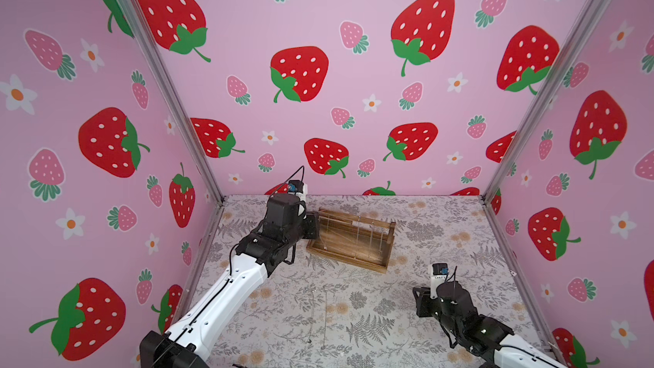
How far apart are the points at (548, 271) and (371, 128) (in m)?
0.760
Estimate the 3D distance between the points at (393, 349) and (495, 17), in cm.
97.8
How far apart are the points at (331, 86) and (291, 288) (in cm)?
68.6
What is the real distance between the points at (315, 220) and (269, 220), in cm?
13.6
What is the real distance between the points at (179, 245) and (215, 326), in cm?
66.9
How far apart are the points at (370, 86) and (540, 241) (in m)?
0.768
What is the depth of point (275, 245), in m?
0.551
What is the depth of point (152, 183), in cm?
83.6
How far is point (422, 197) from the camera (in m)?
1.241
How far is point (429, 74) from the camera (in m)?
0.886
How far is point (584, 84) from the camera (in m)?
0.799
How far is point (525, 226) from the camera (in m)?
1.022
